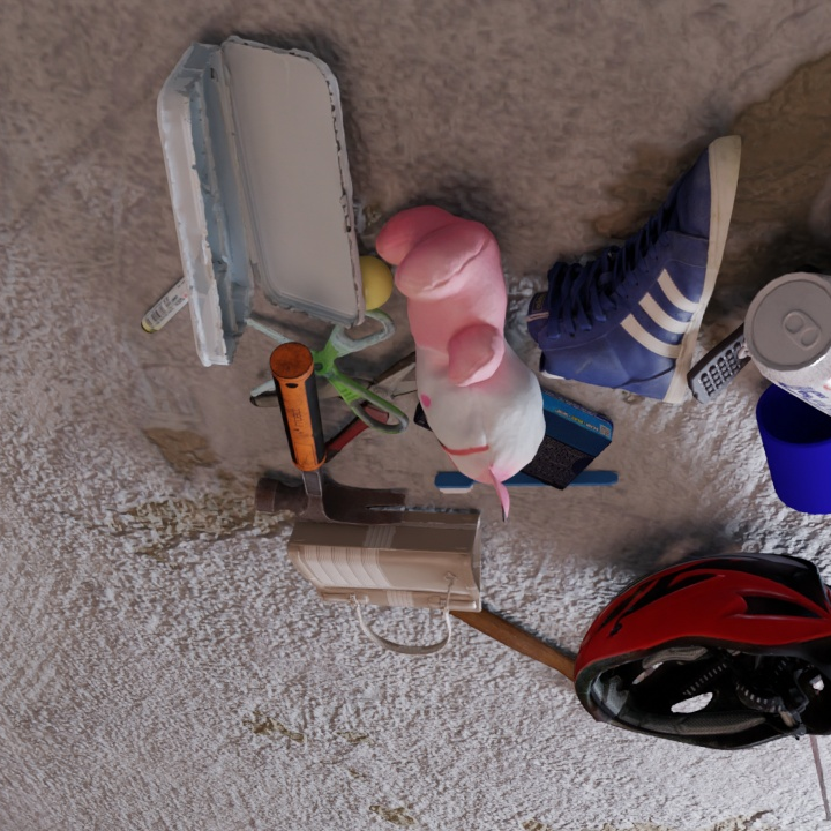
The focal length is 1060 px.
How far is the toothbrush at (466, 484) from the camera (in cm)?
95.4
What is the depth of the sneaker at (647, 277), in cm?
71.7
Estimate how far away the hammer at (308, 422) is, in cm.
86.7
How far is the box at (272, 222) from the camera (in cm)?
69.8
